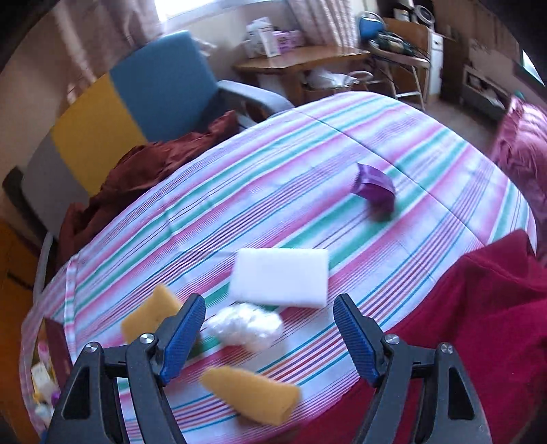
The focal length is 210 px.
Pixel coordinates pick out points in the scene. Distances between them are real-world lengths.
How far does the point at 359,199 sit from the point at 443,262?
0.422 ft

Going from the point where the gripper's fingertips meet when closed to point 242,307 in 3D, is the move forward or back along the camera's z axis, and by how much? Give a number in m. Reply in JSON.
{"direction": "forward", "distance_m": 0.051}

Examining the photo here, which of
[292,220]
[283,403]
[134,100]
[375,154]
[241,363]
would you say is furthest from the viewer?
[134,100]

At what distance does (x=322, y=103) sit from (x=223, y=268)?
41.3 centimetres

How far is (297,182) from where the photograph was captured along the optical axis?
280mm

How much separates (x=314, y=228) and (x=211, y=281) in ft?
0.44

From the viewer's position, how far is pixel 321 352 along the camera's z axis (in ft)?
0.54

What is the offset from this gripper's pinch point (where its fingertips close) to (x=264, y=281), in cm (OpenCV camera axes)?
(-0.6, 0.5, 6.9)

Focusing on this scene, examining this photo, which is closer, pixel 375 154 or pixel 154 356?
pixel 154 356

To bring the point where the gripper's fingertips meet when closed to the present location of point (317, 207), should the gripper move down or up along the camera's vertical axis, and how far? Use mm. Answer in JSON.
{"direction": "up", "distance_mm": 74}

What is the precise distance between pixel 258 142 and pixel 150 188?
25.7 cm

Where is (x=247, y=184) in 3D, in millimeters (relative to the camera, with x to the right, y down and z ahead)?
(-32, -81, 303)

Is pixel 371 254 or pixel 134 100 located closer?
pixel 371 254

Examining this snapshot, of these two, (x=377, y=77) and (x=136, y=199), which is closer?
(x=136, y=199)

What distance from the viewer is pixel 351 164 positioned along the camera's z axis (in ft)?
0.90

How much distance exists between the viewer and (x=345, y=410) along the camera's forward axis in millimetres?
121

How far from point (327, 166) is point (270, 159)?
0.09 meters

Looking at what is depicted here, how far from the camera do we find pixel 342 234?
0.731 feet

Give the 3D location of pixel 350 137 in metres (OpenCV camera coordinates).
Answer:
(0.138, -0.171, 0.307)

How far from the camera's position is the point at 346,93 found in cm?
40.5

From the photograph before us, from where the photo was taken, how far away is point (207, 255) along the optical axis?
25.6 cm

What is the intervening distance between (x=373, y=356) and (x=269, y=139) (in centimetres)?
37.1

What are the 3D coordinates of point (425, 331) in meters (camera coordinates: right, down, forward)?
(0.132, 0.078, 0.127)

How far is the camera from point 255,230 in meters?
0.26

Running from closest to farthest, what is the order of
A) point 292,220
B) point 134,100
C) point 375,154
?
point 292,220
point 375,154
point 134,100

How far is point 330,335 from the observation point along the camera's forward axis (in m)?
0.17

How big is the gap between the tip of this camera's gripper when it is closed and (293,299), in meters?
0.06
